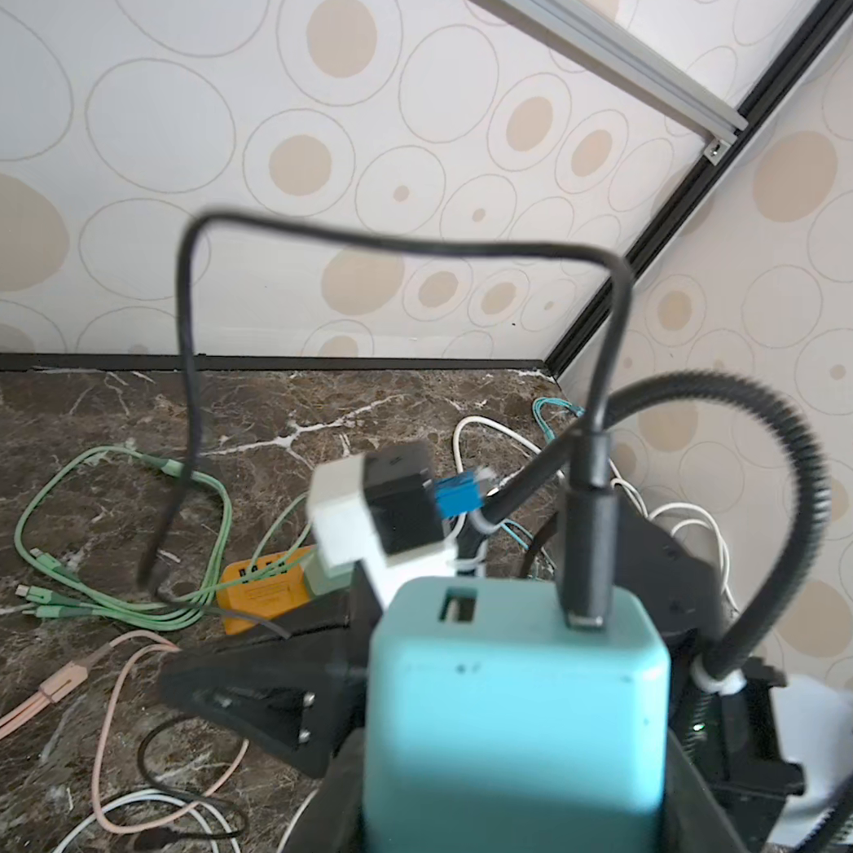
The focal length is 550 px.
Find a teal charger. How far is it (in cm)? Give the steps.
Pixel: (515, 708)
Edge pixels: (366, 752), (664, 764)
Apparent span = sqrt((664 - 366)^2 + (764 - 752)^2) = 298 px
Real span ≈ 4.0 cm
Distance from the camera = focal length * real span / apparent span = 550 * 4.0 / 298 = 7.4 cm
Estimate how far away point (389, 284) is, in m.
0.682
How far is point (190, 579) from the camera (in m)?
0.450
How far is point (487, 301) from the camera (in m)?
0.805
